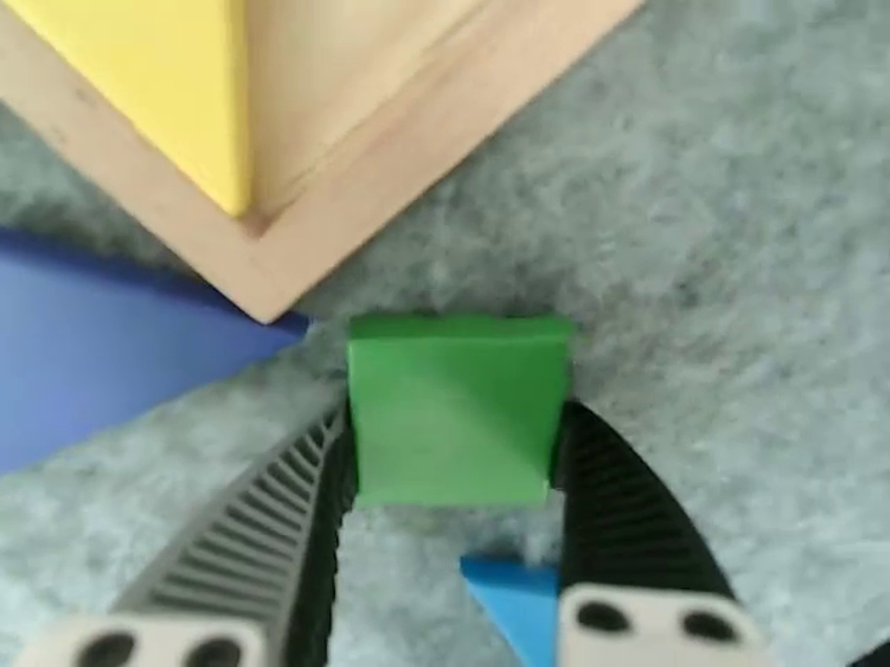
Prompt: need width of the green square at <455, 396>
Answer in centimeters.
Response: I'd say 3.6 cm.

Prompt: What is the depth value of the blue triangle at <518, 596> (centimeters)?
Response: 13.2 cm.

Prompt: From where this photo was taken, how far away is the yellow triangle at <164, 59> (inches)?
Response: Roughly 3.0 in.

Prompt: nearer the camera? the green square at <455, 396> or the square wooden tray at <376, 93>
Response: Going with the square wooden tray.

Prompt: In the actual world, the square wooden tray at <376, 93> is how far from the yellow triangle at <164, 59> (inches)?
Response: 1.0 in

